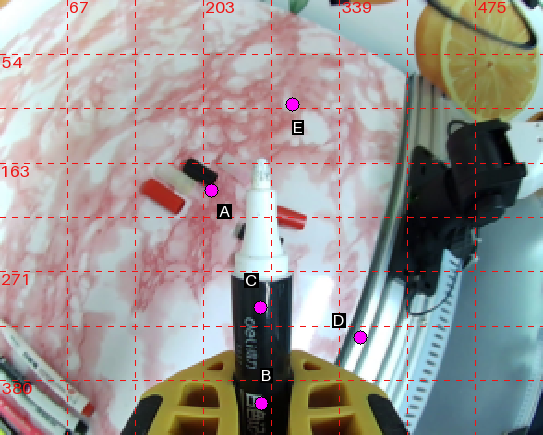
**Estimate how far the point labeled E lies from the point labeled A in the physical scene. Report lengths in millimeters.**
150 mm

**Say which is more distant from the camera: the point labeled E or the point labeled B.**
the point labeled E

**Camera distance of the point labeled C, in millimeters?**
64 mm

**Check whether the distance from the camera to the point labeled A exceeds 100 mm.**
yes

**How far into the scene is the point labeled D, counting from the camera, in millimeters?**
252 mm

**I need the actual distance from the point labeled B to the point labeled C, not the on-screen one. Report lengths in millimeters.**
28 mm

